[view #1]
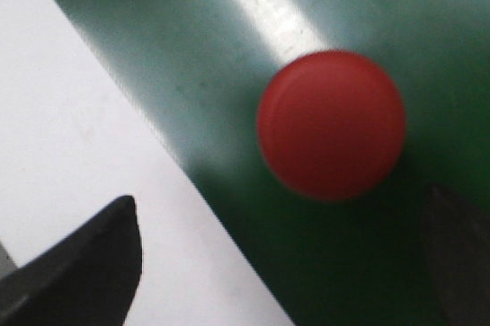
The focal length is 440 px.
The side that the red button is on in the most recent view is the right.
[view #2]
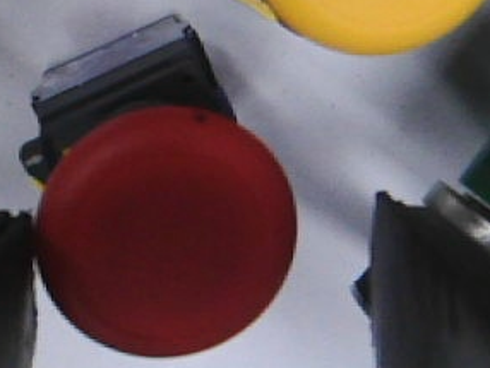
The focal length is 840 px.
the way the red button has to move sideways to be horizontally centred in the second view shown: right.
